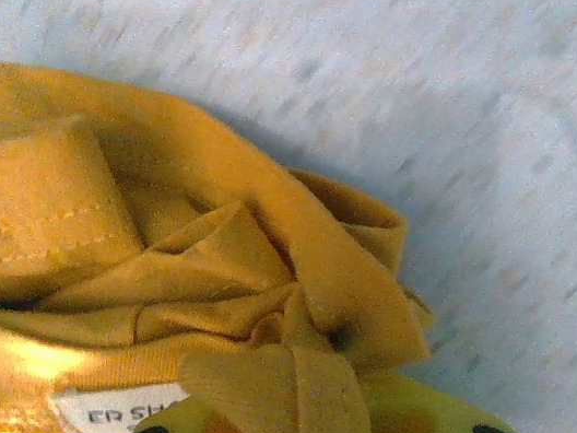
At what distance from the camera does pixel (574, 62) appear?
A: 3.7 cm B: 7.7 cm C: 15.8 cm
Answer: B
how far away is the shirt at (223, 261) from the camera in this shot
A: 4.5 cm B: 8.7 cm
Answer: B
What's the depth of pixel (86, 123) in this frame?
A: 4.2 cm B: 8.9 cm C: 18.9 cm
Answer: B
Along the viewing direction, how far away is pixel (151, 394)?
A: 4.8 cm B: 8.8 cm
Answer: B
